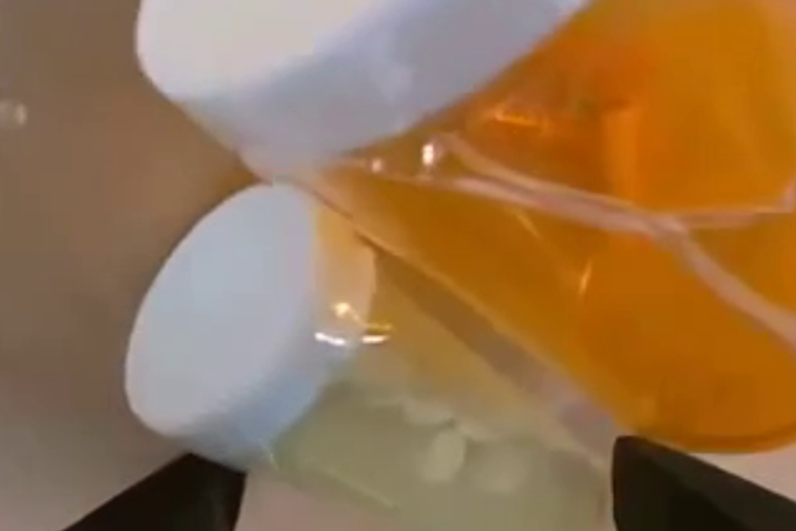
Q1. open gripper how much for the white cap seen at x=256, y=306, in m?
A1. 0.028 metres

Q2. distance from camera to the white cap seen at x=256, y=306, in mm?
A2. 80 millimetres

